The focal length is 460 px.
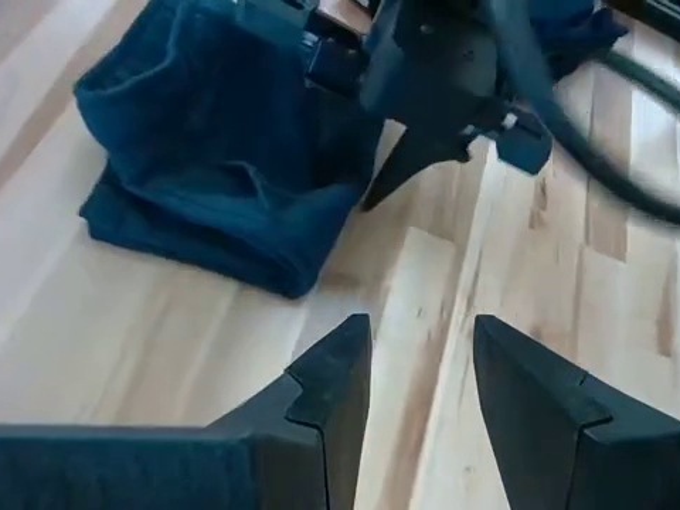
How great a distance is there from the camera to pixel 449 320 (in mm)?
290

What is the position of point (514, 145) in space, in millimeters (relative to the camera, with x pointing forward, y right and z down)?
(249, 99, -62)

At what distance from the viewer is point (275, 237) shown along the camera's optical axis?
0.251 metres

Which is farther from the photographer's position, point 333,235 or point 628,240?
point 628,240

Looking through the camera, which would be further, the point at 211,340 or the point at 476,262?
the point at 476,262

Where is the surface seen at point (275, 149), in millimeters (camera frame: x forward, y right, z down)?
(274, -37, -62)

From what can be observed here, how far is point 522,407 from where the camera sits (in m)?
0.075

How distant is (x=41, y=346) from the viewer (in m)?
0.241

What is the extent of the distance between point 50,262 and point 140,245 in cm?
4.5

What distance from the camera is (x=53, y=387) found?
236mm

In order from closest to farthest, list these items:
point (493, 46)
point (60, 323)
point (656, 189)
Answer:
point (493, 46) → point (60, 323) → point (656, 189)

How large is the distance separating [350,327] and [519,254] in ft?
0.848

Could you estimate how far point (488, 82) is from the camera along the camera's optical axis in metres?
0.192

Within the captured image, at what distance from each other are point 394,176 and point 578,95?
0.767ft

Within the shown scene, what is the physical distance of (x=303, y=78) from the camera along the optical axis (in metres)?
0.245

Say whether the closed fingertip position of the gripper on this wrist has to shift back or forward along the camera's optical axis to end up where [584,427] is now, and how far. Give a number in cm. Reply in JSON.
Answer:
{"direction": "back", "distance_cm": 5.1}

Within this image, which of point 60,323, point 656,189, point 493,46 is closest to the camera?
point 493,46

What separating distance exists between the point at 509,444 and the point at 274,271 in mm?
206

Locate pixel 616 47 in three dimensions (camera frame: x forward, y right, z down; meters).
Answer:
(0.433, 0.278, -0.209)

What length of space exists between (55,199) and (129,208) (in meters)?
0.042

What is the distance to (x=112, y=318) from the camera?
0.252m

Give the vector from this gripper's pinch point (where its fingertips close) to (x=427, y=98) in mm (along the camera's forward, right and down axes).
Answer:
(85, 16, -87)

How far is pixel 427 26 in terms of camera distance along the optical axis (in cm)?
19.5

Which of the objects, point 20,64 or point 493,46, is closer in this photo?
point 493,46

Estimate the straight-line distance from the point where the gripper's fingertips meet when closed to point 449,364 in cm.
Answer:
18.4

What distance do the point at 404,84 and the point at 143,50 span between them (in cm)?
14.2

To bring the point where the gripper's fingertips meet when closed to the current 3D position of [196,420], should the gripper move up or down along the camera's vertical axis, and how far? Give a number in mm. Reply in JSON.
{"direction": "down", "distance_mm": 65}
